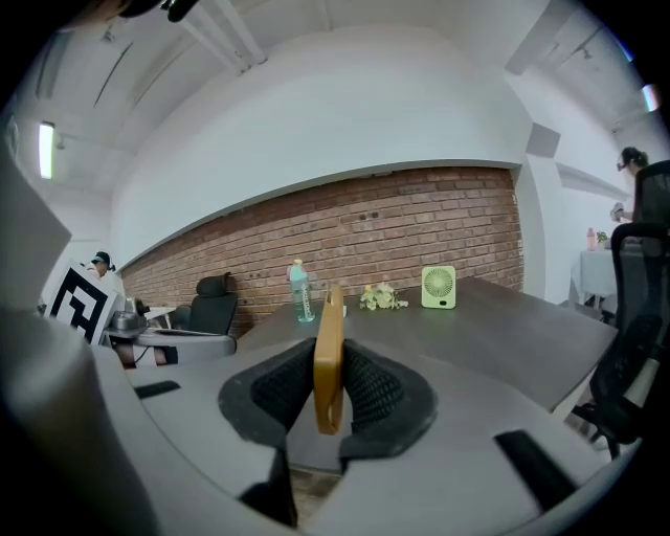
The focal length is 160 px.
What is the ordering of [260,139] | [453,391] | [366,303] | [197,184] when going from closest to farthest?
[453,391]
[366,303]
[260,139]
[197,184]

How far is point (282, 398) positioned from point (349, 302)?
78.3 cm

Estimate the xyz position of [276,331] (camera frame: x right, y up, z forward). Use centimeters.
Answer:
(-23.7, -28.1, 60.7)

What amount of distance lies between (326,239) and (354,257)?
0.639 feet

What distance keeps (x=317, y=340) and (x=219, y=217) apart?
132.8 cm

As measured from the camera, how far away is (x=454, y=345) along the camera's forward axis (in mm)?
322

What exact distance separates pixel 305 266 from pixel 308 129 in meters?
0.81

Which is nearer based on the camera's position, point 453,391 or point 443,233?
point 453,391

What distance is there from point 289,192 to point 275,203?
0.458ft

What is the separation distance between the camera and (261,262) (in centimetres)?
99.9

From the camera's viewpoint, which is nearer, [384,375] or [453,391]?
[384,375]

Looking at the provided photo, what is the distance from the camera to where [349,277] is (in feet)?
3.00

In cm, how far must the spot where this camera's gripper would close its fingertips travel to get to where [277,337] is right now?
54.2

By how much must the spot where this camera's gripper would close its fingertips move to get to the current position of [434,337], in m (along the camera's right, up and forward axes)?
(0.297, -0.159, 0.277)

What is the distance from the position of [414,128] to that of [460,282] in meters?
0.89

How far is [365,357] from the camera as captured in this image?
0.264 ft

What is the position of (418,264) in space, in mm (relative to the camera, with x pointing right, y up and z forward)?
(484, -3, 843)

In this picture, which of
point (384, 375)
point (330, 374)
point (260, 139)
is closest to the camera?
point (384, 375)

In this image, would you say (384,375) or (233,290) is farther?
(233,290)

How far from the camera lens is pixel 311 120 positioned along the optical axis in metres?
0.71

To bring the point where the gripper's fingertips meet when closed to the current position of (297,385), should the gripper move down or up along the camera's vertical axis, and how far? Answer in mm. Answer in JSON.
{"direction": "down", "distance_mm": 18}

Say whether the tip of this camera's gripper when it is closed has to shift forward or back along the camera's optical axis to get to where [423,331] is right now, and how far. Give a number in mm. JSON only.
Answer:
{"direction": "forward", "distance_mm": 323}

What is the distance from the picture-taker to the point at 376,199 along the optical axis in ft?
2.77

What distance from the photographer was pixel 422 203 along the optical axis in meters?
0.81

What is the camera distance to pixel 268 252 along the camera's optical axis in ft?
3.22

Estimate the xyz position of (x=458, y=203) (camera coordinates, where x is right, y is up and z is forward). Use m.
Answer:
(0.740, 0.360, 0.767)

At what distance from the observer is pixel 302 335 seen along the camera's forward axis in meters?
0.55
